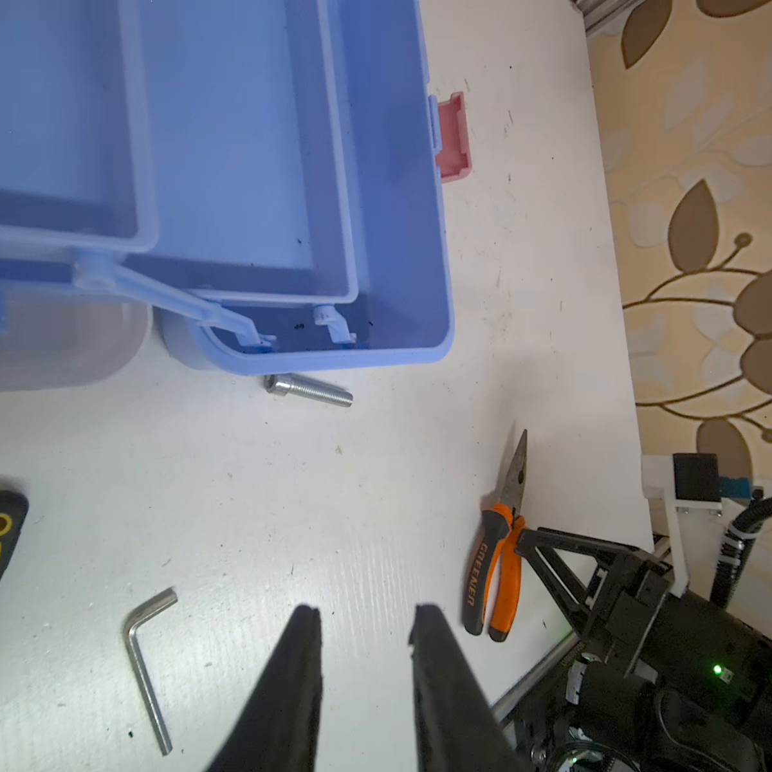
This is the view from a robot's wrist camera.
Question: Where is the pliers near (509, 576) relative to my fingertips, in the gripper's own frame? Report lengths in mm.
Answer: right 120; down 205; forward 190

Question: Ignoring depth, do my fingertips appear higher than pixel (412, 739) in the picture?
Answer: Yes.

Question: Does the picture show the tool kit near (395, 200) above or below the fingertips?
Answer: Above.

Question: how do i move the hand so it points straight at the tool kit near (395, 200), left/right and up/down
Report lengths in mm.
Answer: right 20; up 64

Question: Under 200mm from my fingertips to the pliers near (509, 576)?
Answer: No.

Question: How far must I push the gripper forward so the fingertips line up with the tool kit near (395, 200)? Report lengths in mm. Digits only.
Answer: 227

